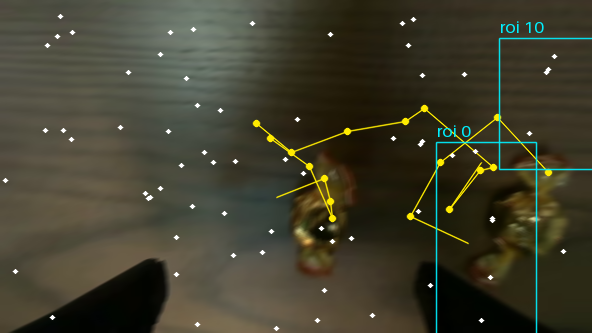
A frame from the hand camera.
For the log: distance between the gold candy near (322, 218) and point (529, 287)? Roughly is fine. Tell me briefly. They're about 104 mm apart.
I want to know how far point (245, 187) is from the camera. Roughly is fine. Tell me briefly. 122 mm from the camera.
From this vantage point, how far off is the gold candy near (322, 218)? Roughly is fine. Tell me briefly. The camera is 111 mm from the gold candy near (322, 218).
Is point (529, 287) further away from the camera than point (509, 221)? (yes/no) Yes
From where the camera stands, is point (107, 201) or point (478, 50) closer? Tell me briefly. point (478, 50)
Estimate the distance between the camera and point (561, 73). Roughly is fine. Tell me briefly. Approximately 103 mm.
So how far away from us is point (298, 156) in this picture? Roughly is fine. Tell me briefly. That's 118 mm.
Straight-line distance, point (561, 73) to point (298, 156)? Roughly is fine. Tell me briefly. Just about 95 mm.
